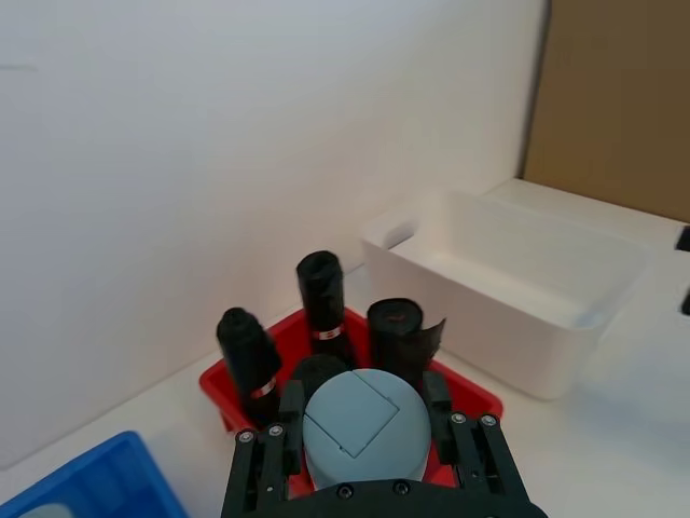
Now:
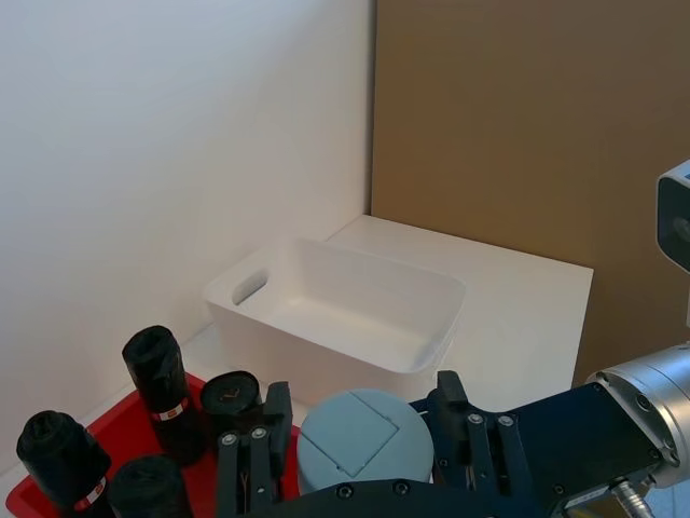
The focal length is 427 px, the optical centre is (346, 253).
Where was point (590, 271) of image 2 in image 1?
out of view
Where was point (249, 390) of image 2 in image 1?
[414, 316]
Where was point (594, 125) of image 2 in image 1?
out of view
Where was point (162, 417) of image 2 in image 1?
[321, 336]
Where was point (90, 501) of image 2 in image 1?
[263, 392]
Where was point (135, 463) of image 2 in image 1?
[313, 359]
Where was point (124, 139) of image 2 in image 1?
[303, 80]
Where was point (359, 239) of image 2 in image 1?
[509, 202]
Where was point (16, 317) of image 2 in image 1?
[208, 234]
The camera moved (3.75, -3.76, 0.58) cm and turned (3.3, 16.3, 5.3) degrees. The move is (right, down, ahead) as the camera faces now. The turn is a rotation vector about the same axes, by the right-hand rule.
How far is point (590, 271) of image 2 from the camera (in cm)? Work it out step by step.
In image 1: out of view, so can't triangulate
Estimated depth: about 76.5 cm
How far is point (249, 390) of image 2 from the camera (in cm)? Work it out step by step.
In image 1: (414, 316)
Lens distortion: small
With the camera's turn undone = (414, 316) rotated by (-3.3, -16.3, -5.3) degrees = (299, 340)
Shift in x = 299 - 249 = 50 px
Pixels from centre = 299 - 346 = -47 px
Depth = (focal length * move right - pixels from centre * move ahead) / shift = (427 * 3.75 - (-47) * 0.58) / 50 = (1601.25 - (-27.26)) / 50 = 1628.51 / 50 = 32.6 cm
